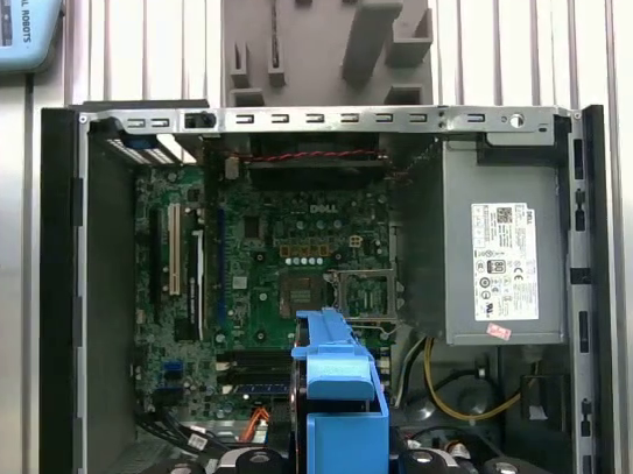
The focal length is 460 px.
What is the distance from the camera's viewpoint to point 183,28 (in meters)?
0.474

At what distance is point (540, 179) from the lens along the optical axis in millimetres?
313

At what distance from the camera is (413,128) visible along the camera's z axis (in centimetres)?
29.9

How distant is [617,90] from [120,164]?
501 millimetres

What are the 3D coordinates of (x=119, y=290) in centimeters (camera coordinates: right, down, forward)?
(-16.5, 4.5, 38.1)

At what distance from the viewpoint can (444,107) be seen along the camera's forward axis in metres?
0.300

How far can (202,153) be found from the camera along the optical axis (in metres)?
0.378

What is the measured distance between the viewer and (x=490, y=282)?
1.007 ft

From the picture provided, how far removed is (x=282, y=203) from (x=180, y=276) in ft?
0.389

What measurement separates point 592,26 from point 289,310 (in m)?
0.432

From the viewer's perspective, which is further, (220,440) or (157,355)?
(157,355)

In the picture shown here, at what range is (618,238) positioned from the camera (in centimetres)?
47.9

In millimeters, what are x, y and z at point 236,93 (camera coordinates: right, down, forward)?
(-74, -131, 425)

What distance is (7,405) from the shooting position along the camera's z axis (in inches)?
17.34

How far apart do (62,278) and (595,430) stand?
348mm

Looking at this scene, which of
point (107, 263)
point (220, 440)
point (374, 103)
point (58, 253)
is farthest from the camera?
point (374, 103)

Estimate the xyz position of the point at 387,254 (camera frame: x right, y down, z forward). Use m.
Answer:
(0.068, 0.017, 0.447)

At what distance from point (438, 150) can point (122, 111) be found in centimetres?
20.9

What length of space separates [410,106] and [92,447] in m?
0.303

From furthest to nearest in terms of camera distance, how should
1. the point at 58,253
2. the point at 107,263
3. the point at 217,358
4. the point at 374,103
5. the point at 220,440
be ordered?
1. the point at 374,103
2. the point at 217,358
3. the point at 220,440
4. the point at 107,263
5. the point at 58,253

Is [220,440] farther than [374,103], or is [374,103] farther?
[374,103]

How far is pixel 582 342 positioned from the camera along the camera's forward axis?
0.976 ft

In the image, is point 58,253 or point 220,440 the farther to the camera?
point 220,440
